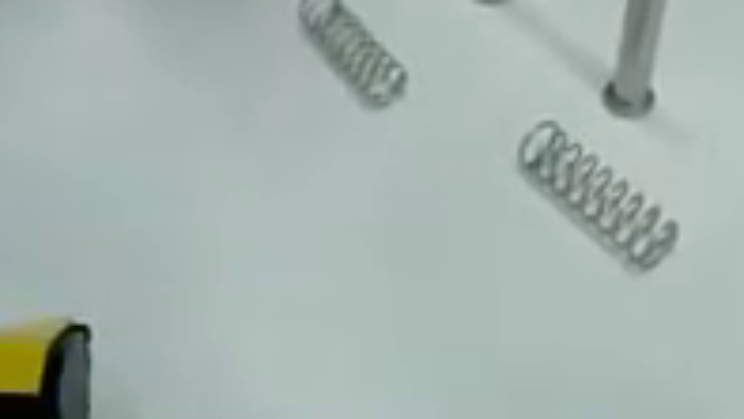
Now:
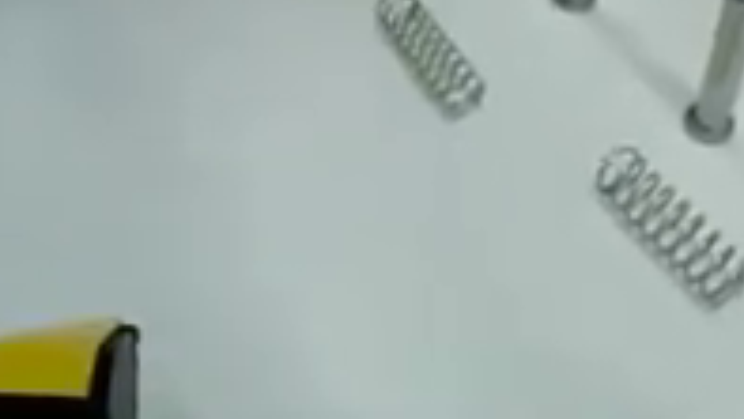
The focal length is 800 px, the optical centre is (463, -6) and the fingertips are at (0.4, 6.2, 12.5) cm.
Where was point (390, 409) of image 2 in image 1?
[328, 387]
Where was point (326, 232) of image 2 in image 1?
[258, 222]
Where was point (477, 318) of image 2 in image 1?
[408, 294]
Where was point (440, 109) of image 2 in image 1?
[364, 102]
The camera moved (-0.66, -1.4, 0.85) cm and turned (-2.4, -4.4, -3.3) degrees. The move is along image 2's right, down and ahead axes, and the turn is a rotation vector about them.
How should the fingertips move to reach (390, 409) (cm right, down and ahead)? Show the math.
In image 1: (328, 387)
Lens distortion: too large to triangulate
Depth ≈ 17.3 cm
Right of the camera ≈ -1.7 cm
Down from the camera ≈ 10.0 cm
Offset = (right, down, depth) - fingertips = (-1.7, 10.0, 17.3) - (0.4, 6.2, 12.5) = (-2.1, 3.8, 4.8) cm
Is that point where the fingertips would close? no
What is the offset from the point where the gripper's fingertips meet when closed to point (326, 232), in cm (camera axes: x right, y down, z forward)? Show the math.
In image 1: (258, 222)
Lens distortion: large, but it has little effect on this depth
Corrected for the turn = (258, 222) rotated by (2.4, 4.4, 3.3) degrees = (313, 173)
Shift in y = 173 - 232 = -59 px
Pixels from centre = 173 - (-6) = 179 px
Depth = (focal length * move down - pixels from centre * move ahead) / shift = (800 * (-1.4) - 179 * 0.85) / (-59) = (-1120 - 152.15) / (-59) = -1272.15 / (-59) = 21.6 cm
Right of the camera ≈ -3.8 cm
Down from the camera ≈ 6.7 cm
Offset = (right, down, depth) - fingertips = (-3.8, 6.7, 21.6) - (0.4, 6.2, 12.5) = (-4.2, 0.5, 9.1) cm
Is that point where the fingertips would close? no
